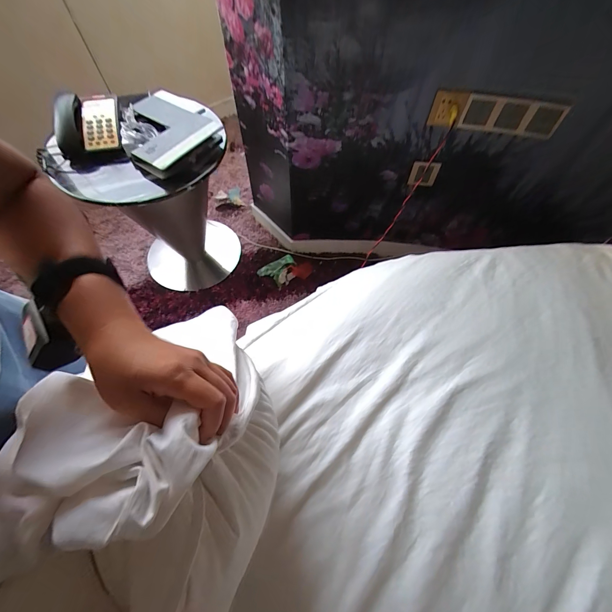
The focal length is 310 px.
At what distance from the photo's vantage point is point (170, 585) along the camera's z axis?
9.02 inches

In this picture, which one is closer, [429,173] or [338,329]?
[338,329]

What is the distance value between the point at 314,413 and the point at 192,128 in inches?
31.64

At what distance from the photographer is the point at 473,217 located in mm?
1129

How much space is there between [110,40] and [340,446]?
1562 millimetres

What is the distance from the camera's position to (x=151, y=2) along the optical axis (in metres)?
1.019

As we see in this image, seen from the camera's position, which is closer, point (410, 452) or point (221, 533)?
point (221, 533)

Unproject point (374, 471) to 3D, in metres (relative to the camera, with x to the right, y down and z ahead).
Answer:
(0.112, 0.268, 0.484)

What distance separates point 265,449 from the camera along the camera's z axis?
1.050ft

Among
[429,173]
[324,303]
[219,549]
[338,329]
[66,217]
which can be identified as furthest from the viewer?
[429,173]

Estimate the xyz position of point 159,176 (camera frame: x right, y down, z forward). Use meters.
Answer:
(-0.373, -0.331, 0.806)

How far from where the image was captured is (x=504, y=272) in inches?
26.51

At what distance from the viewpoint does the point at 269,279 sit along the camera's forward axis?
1.267 meters

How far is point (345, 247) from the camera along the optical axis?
1300 millimetres

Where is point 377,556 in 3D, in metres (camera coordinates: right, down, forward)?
(0.103, 0.360, 0.428)

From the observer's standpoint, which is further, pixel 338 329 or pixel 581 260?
pixel 581 260

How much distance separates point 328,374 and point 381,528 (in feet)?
0.812

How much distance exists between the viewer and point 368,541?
1.433ft

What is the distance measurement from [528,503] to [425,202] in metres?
0.959

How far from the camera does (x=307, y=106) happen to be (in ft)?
2.628

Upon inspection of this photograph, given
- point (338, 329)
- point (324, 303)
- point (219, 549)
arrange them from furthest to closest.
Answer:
point (324, 303), point (338, 329), point (219, 549)

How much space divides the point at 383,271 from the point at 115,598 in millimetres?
671

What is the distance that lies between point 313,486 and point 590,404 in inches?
19.91
